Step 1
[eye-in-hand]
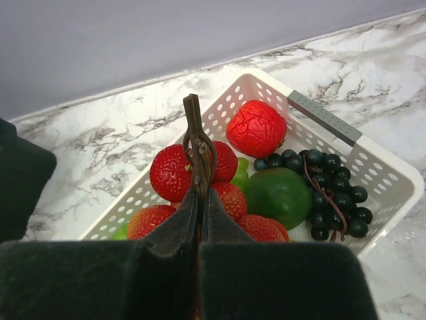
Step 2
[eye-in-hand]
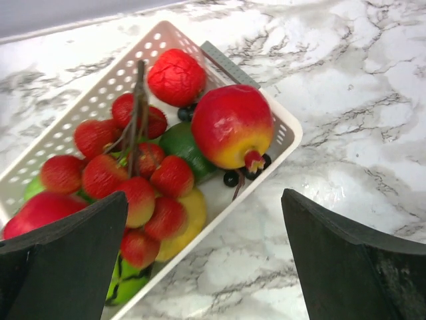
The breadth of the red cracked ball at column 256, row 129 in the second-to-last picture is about 0.063 m.
